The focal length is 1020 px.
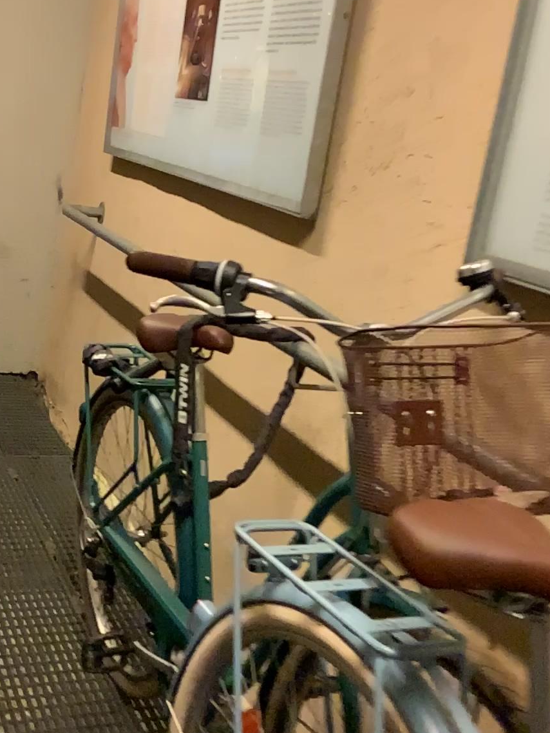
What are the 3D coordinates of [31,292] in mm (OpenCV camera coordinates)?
(-1116, -343, 4662)

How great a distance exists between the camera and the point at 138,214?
3.71 m

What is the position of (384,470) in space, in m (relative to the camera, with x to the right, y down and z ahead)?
(0.13, 0.13, 1.25)

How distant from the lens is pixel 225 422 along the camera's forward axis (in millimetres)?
2650

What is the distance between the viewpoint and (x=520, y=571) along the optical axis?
99cm

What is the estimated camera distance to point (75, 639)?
252cm

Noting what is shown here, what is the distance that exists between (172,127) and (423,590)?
7.19ft

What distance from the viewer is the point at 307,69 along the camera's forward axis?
7.99ft

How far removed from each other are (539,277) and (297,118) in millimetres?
1018

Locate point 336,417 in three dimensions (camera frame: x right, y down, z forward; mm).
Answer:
(138, 115, 2306)

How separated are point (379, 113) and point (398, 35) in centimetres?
16

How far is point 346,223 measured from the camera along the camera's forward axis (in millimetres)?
2283

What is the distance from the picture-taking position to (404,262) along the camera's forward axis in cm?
206

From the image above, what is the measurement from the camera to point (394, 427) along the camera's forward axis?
1.23 meters

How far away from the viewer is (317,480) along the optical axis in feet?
7.59

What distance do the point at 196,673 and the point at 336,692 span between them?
0.25 meters

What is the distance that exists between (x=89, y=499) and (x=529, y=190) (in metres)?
1.17
